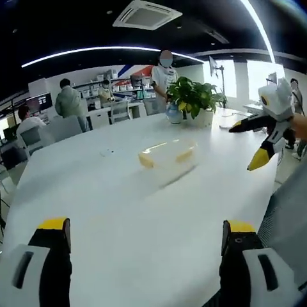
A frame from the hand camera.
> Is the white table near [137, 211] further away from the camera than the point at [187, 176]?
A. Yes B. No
B.
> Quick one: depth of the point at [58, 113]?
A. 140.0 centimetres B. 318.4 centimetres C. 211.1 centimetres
C.
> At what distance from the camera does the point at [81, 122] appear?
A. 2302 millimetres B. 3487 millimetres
A.
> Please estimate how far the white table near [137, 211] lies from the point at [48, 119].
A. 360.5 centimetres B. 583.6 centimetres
A.
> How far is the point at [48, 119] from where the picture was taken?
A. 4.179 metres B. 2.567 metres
B.
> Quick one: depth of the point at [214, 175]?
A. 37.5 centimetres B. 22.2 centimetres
A.
